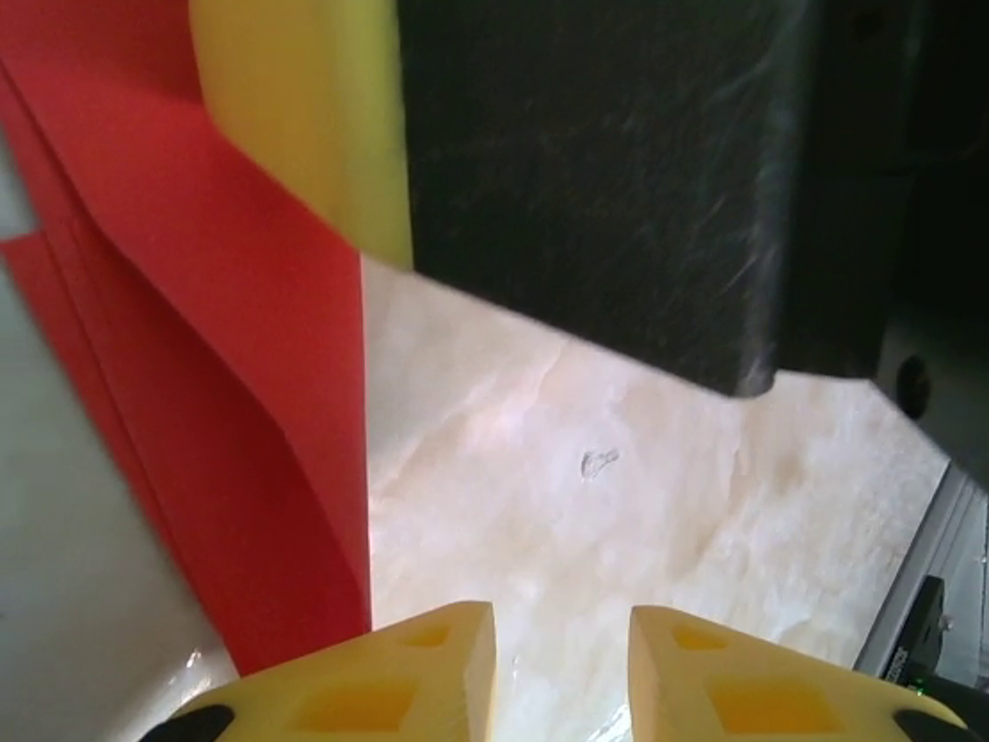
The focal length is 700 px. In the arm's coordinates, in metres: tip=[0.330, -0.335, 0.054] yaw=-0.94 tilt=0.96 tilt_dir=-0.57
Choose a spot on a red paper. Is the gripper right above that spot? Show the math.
Red paper: at (184, 278)
Going straight down, the gripper lands at: (385, 566)
Error right in the image: about -0.030 m
Error up in the image: about 0.048 m
Image right, in the arm's axes = (cos(yaw), sin(yaw)) = (cos(-0.94), sin(-0.94)) = (0.590, -0.808)
Image up, in the arm's axes = (-sin(yaw), cos(yaw)) = (0.808, 0.590)
Move = error right * image right + error up * image up = -0.030 * (0.590, -0.808) + 0.048 * (0.808, 0.590) = (0.021, 0.053) m
Target = tip + move = (0.330, -0.335) + (0.021, 0.053) = (0.351, -0.282) m
Length of the move = sqrt(0.021^2 + 0.053^2) = 0.057 m
Lined up (within 0.02 m)? 0.057 >= 0.02, so no
